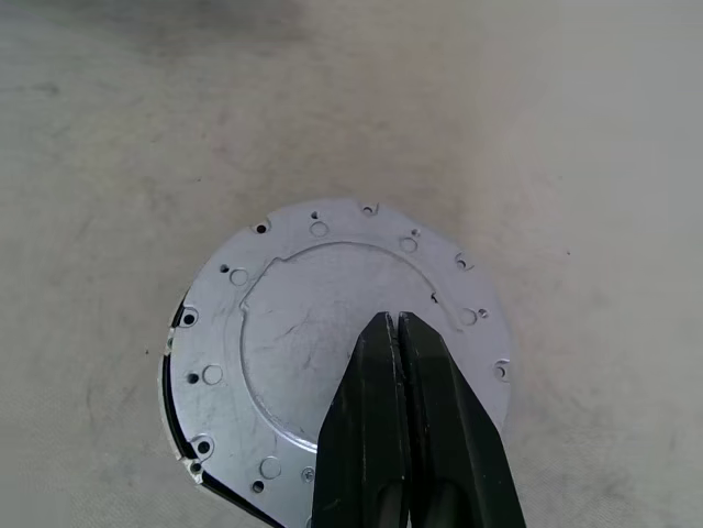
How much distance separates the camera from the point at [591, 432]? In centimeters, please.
14.5 cm.
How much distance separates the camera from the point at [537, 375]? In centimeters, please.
15.2 cm.
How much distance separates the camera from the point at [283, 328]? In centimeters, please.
10.0 cm.
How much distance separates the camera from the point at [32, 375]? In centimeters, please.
13.0 cm.
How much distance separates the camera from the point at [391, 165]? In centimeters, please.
17.7 cm.
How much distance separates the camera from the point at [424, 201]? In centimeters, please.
17.3 cm.
